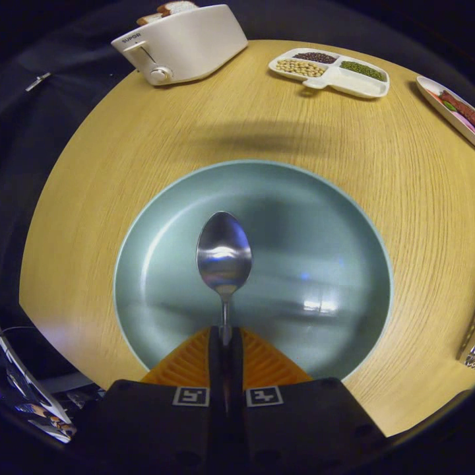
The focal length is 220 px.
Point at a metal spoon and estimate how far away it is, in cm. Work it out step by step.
Position in the image: (224, 253)
Opposite edges: (206, 284), (250, 270)
Apparent size = √((250 − 206)² + (284 − 270)²) = 46 px
Actual size ≈ 3.1 cm
Distance from the camera = focal length × actual size ÷ apparent size = 220 × 3.1 ÷ 46 = 14.8 cm
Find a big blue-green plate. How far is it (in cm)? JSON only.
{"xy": [312, 299], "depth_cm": 13.9}
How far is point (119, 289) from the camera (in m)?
0.155
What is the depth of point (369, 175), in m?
0.147
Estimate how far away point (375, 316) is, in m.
0.111
